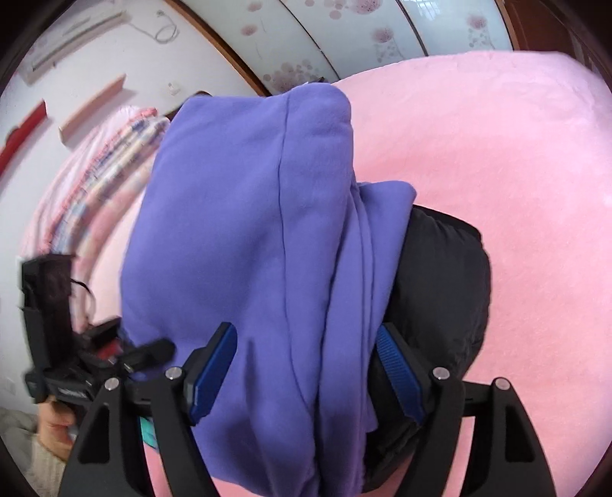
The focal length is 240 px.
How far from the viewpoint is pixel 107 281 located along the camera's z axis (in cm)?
39.7

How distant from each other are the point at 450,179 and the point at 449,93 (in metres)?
0.350

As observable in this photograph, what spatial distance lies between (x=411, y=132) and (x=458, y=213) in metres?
0.235

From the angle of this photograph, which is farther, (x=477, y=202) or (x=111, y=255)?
(x=111, y=255)

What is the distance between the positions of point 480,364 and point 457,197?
0.207 metres

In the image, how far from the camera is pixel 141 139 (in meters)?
0.416

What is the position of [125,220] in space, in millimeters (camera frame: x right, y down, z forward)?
(-442, -105, 435)

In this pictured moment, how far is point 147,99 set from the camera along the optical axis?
888 mm

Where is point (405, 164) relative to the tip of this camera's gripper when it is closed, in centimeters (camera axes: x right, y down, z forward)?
(16.0, -20.0, 20.7)

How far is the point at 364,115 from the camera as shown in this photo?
1.690ft

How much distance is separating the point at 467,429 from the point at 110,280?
664 millimetres

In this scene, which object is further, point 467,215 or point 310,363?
point 467,215

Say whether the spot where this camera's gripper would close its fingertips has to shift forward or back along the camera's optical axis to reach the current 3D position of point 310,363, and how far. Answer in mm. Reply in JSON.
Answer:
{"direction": "back", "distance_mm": 31}

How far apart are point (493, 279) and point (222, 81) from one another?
6.270 ft

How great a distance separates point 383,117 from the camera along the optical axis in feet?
1.509

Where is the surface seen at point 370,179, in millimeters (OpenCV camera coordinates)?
(105, -139, 361)

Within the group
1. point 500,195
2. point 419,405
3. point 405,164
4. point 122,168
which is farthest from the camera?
point 122,168

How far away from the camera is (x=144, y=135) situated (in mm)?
419

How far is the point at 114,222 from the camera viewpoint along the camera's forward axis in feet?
1.348

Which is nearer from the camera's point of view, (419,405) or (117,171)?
(419,405)

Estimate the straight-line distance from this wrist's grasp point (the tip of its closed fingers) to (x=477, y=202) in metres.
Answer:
0.261

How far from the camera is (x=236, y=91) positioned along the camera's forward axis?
136.3cm

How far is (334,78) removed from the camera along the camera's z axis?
138.0 centimetres

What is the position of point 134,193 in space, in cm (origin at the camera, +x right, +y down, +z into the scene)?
(-42.4, -17.3, 44.2)

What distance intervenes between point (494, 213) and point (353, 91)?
0.741 m

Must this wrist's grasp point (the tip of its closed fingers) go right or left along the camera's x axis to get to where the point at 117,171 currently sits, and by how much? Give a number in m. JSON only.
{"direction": "left", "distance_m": 0.448}

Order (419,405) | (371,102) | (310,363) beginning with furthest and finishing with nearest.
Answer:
(371,102) → (310,363) → (419,405)
